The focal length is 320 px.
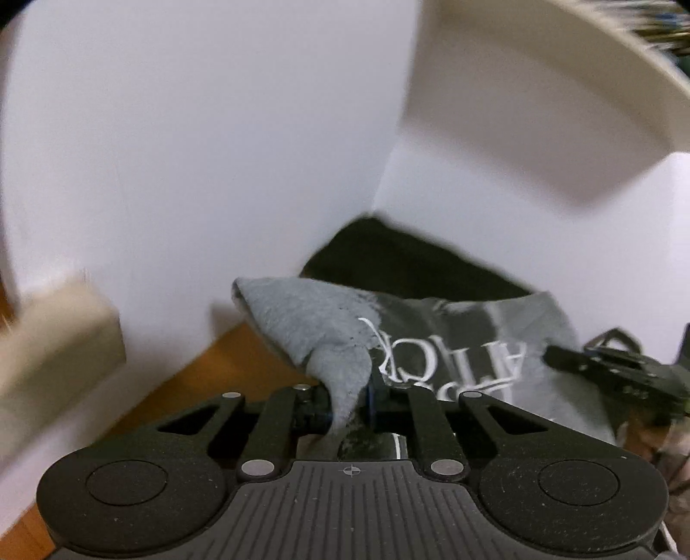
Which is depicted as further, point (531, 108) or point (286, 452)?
point (531, 108)

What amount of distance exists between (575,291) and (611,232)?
0.510ft

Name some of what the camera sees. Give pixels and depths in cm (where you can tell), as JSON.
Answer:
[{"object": "folded grey T-shirt", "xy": [453, 340]}, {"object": "black garment", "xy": [409, 267], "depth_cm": 46.3}, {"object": "beige ledge", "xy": [51, 340]}, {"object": "white shelf", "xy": [575, 49]}]

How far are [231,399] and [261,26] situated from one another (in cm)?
18.5

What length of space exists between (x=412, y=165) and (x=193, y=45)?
0.524 metres

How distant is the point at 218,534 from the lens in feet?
0.136

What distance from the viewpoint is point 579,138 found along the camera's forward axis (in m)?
0.454

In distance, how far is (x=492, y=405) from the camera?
8.9cm

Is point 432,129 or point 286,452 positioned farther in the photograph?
point 432,129

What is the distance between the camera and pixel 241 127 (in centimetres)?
17.1

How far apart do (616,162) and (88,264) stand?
2.499 feet

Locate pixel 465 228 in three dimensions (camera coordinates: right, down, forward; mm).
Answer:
(218, -126, 600)

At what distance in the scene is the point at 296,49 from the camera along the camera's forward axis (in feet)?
0.553

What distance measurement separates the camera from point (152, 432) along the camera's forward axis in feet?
0.223

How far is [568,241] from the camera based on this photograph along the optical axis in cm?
54.5

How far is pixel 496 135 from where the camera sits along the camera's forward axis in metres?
0.506

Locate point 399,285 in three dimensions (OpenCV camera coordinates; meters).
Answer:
(0.058, -0.010, 0.414)

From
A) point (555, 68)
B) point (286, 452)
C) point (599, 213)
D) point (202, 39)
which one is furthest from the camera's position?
point (599, 213)
